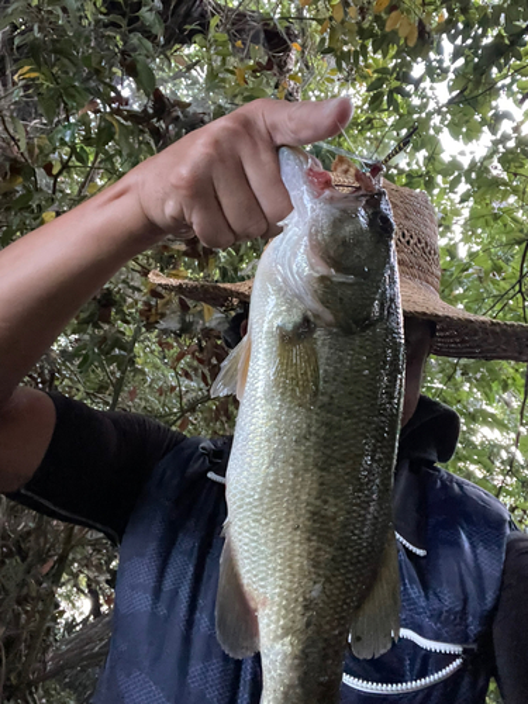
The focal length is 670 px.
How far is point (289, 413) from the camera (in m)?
0.57
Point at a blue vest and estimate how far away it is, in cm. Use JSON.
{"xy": [190, 579], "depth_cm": 71.4}
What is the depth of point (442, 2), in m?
0.91
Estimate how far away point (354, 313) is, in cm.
59.3
